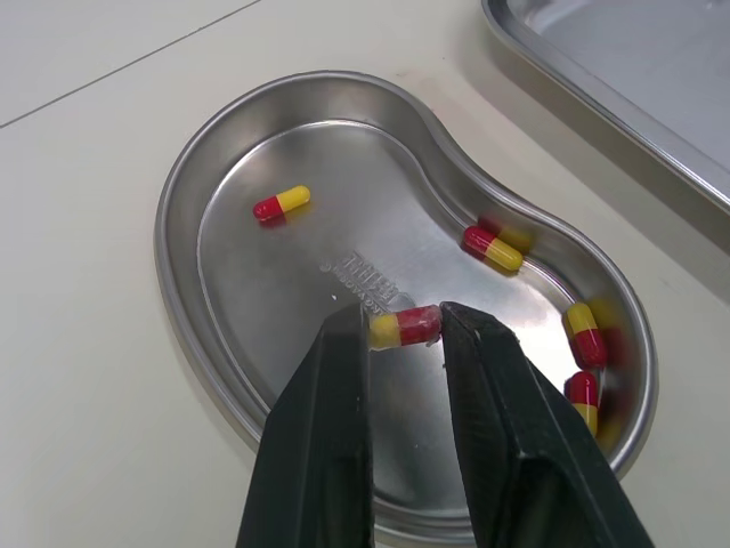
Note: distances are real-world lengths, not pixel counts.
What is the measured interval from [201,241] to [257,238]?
0.87 inches

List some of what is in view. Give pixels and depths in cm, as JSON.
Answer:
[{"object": "red-yellow capsule", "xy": [410, 327], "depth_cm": 10.2}]

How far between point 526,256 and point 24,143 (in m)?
0.240

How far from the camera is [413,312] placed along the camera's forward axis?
10.4cm

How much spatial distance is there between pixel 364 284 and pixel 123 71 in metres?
0.184

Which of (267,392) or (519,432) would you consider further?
(267,392)

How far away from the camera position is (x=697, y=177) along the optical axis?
0.479 ft

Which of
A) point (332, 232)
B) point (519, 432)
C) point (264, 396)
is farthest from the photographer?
point (332, 232)

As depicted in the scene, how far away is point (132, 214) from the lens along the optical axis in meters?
0.191

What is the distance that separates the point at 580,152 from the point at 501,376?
149 mm

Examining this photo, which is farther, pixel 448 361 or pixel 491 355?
pixel 448 361

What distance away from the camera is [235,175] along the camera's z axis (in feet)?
0.637

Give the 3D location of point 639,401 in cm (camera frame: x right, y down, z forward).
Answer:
(7.3, 3.4, 12.0)

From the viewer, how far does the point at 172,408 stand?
15.1cm

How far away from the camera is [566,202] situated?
0.177 m

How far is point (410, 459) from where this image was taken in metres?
0.138

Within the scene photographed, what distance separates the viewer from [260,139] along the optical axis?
200mm

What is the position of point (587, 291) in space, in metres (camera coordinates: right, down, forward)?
(0.071, 0.005, 0.145)
